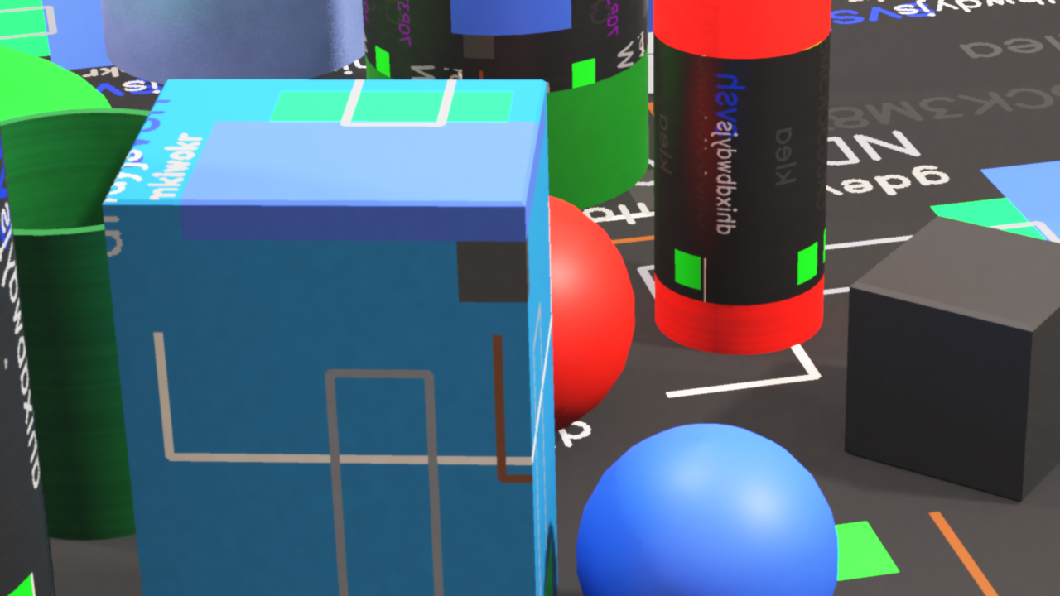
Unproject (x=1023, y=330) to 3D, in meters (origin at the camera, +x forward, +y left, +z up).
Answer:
(0.636, -0.116, -0.008)

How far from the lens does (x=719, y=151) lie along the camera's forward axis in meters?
0.706

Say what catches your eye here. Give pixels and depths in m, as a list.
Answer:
- cube (958, 358): 0.649 m

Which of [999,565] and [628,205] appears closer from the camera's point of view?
[999,565]

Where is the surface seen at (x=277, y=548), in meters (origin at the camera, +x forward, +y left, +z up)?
(0.549, 0.051, -0.051)

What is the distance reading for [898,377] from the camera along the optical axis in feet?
2.168

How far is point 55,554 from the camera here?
645 millimetres

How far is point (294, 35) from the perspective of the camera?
91.7 centimetres

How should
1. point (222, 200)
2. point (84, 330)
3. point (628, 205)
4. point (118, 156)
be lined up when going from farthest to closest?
1. point (628, 205)
2. point (118, 156)
3. point (84, 330)
4. point (222, 200)

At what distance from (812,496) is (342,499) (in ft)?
0.334

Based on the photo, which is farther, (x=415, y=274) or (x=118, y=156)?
(x=118, y=156)

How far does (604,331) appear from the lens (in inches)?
26.18

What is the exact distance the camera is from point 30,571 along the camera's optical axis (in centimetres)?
53.8

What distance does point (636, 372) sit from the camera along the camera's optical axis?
0.723 metres

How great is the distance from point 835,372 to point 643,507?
0.170m

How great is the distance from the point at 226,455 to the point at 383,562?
3.9cm

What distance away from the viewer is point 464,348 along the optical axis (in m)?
0.526

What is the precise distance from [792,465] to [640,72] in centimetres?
27.4
